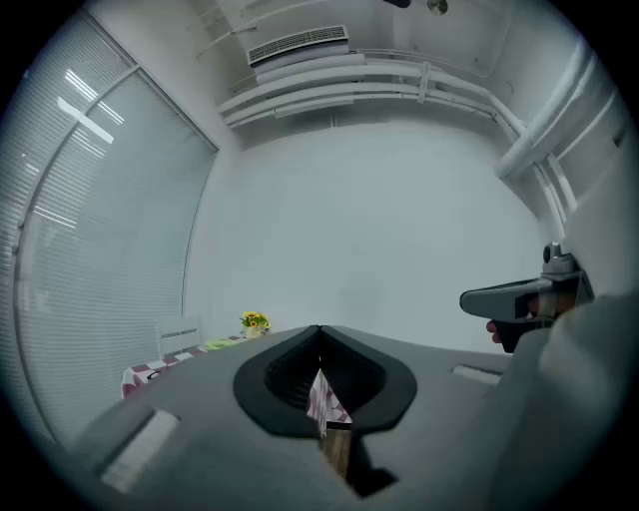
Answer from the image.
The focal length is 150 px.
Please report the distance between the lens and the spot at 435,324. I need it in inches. 29.5 inches.
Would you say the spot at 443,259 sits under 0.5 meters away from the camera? Nope.
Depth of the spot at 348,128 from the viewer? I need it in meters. 1.227 meters.
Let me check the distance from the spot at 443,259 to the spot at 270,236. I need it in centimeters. 123.2 centimeters.
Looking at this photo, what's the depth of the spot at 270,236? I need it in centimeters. 110.3 centimeters.
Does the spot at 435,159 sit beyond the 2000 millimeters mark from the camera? Nope.
